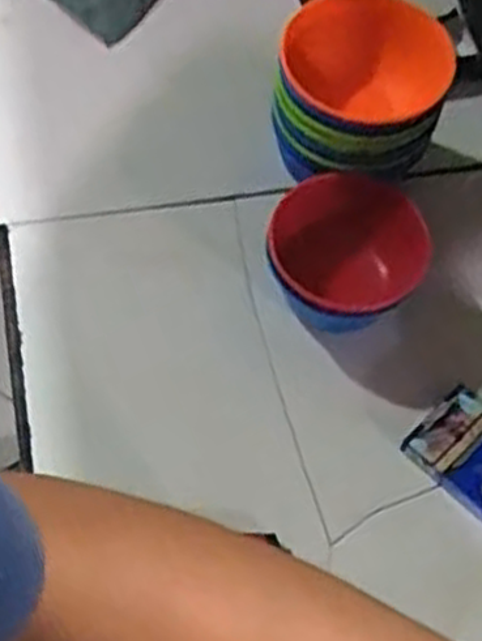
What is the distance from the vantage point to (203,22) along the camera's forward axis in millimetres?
797

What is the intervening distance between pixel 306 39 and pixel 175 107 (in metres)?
0.130

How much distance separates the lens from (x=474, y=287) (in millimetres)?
688

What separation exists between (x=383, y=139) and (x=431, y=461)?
0.699 feet

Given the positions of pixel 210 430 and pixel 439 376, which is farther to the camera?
pixel 210 430

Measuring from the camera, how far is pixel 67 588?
0.256 meters

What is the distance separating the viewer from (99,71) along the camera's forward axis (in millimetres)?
765

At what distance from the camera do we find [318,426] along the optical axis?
0.645 metres

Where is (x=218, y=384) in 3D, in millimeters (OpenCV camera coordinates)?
(-19, 54, 783)

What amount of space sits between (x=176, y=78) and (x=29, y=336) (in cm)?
23.4

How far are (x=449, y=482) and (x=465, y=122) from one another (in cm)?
32.2

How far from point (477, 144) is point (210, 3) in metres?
0.247

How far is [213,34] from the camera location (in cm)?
79.1

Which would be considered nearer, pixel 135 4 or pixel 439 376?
pixel 439 376

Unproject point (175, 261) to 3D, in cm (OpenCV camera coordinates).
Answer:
(-5.2, -4.5, 74.5)

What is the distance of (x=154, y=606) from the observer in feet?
0.857

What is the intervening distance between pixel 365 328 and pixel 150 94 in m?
0.260

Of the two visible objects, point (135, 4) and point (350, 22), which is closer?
point (350, 22)

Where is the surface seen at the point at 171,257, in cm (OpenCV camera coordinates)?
(-5.5, -4.8, 74.3)

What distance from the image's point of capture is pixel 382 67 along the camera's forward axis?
694 mm

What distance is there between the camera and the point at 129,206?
2.380 feet
